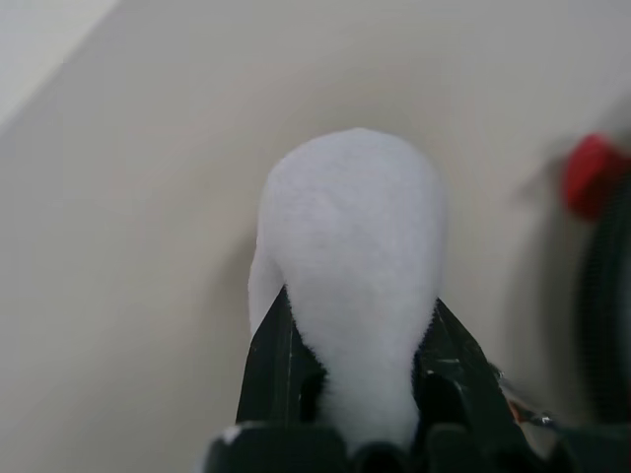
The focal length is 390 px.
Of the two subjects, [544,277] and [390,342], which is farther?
[544,277]

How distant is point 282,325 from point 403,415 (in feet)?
0.080

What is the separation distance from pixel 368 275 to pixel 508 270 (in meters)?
0.089

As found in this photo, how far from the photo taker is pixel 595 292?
0.115 m

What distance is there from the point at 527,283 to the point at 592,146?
5.3cm

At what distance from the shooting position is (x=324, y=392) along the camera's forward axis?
6.3cm

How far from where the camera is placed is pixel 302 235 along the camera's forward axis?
0.230 ft

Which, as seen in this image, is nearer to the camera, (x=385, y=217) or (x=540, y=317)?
(x=385, y=217)

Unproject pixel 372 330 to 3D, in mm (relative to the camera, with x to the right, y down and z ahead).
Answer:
(9, 15, 64)

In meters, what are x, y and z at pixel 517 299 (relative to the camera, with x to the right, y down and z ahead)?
(0.067, 0.020, 0.128)

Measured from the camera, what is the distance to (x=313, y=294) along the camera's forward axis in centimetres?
6.7

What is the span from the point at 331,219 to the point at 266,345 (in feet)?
0.080

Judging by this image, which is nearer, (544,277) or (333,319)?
(333,319)

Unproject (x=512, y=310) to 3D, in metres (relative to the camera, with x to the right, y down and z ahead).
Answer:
(0.065, 0.024, 0.127)

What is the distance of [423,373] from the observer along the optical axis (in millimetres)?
61

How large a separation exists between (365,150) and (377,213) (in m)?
0.017

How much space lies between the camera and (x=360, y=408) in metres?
0.062

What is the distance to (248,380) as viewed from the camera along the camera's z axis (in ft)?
0.200

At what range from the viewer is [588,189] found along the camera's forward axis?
0.131 metres

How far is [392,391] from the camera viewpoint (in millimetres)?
62
